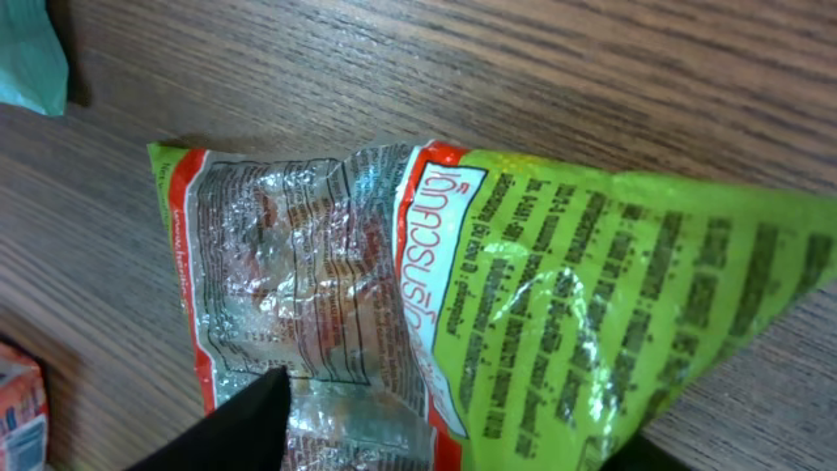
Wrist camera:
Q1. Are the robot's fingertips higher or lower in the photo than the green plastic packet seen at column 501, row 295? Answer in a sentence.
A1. In the photo, the robot's fingertips appear lower than the green plastic packet seen at column 501, row 295.

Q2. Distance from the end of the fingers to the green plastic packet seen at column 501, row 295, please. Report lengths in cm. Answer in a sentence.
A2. Measured from the fingertips, the green plastic packet seen at column 501, row 295 is 4.0 centimetres away.

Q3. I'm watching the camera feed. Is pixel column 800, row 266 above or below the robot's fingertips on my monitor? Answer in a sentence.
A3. In the photo, pixel column 800, row 266 is above the robot's fingertips.

